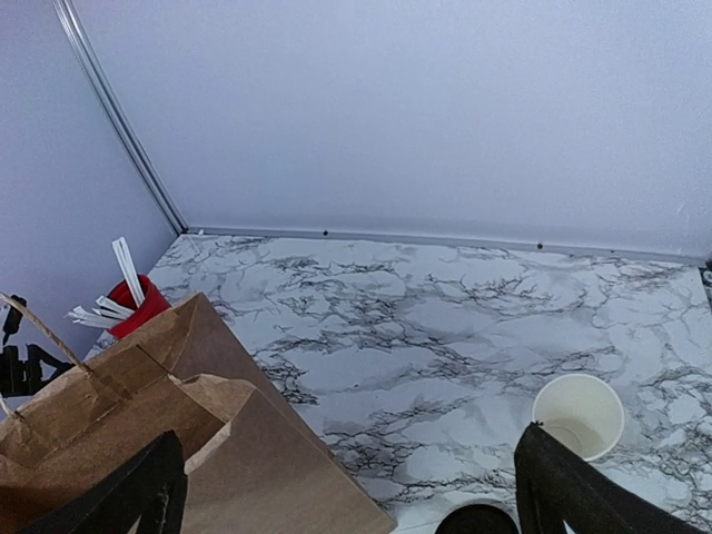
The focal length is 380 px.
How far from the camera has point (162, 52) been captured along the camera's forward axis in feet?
1.972

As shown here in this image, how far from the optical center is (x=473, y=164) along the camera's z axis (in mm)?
555

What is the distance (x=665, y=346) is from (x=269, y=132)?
71.9cm

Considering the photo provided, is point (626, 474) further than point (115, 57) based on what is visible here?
No

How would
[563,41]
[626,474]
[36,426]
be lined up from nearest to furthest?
[36,426] → [626,474] → [563,41]

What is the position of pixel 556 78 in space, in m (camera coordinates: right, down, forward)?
(0.275, -0.242, 0.411)

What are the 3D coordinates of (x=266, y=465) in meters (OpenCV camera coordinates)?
(-0.040, 0.100, 0.170)

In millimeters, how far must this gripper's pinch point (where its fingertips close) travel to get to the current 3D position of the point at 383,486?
353

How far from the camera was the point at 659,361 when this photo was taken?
1.233 feet

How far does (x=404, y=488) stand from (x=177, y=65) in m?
0.772

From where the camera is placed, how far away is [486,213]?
0.607m

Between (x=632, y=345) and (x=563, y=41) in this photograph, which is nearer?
(x=563, y=41)

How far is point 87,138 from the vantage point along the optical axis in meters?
0.696

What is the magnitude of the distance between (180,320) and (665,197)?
2.115ft

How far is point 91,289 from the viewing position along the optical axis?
0.737 meters

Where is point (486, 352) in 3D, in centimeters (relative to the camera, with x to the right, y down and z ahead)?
(18.4, 11.6, 47.4)

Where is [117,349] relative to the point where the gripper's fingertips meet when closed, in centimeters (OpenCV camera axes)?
(-14.4, 0.2, 11.2)

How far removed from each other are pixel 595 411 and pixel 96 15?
3.462 ft

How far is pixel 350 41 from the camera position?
48.8 centimetres

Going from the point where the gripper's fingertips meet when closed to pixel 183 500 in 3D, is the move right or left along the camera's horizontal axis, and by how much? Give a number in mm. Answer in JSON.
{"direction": "left", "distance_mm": 47}

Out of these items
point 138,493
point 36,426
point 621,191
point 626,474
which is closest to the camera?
point 138,493

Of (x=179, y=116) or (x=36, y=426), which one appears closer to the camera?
(x=36, y=426)

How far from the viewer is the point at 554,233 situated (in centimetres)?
57.6

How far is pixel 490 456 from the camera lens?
1.225 ft

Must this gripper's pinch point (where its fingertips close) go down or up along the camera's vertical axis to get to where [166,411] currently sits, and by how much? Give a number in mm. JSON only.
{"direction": "down", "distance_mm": 59}

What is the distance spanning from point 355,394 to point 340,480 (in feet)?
0.825

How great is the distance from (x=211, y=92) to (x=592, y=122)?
2.080ft
